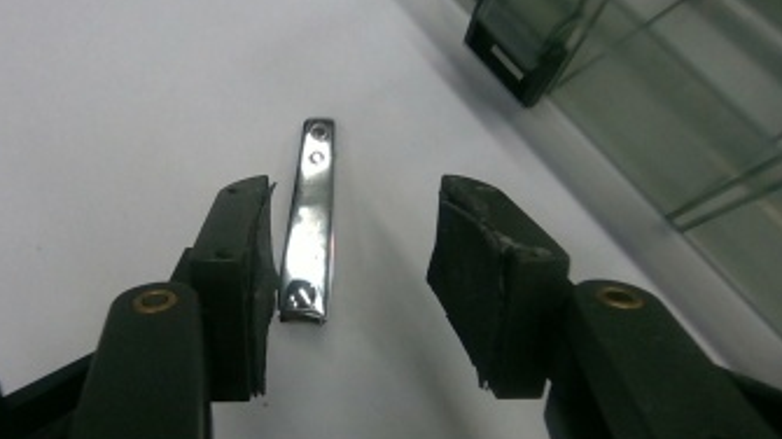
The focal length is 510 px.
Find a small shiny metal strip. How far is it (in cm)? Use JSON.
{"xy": [306, 262], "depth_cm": 12.8}
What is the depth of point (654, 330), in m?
0.065
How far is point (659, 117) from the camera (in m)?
0.107
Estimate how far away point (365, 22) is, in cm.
15.4
